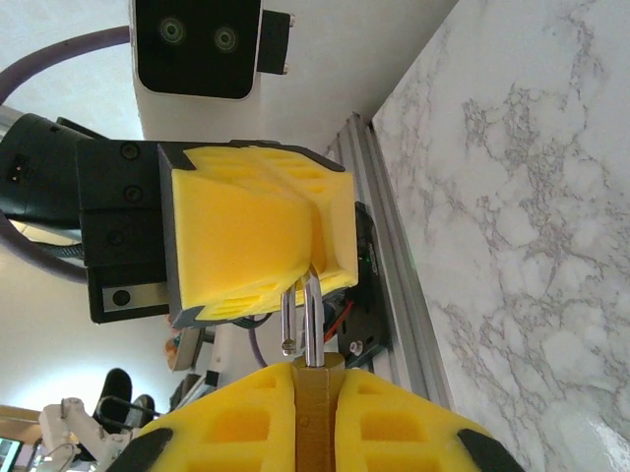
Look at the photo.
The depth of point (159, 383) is 284.1 centimeters.
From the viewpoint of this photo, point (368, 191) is 48.5 centimeters away.
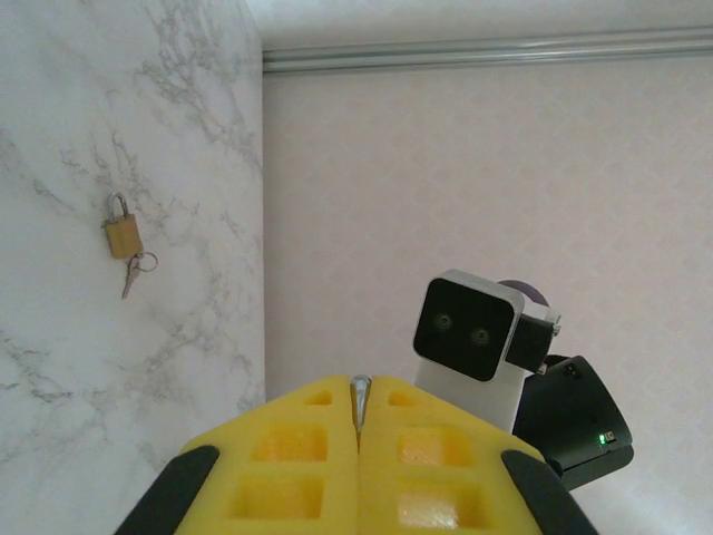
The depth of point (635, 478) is 70.5 centimeters.
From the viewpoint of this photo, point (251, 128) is 64.8 centimeters away.
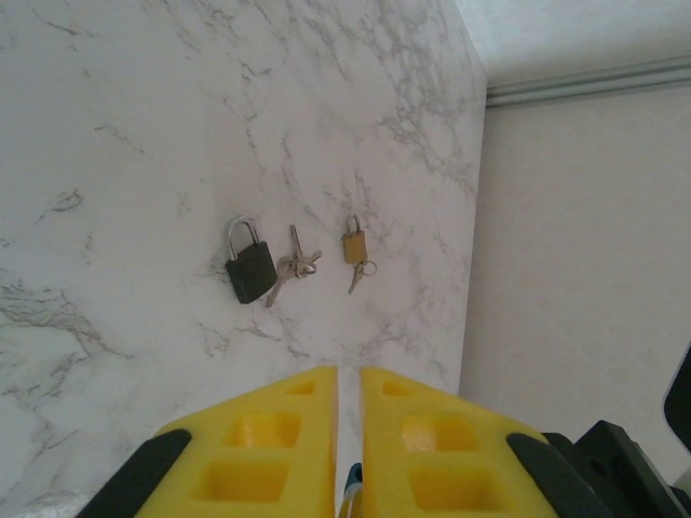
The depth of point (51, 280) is 17.3 centimeters.
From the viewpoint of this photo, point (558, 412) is 66.8 centimeters away.
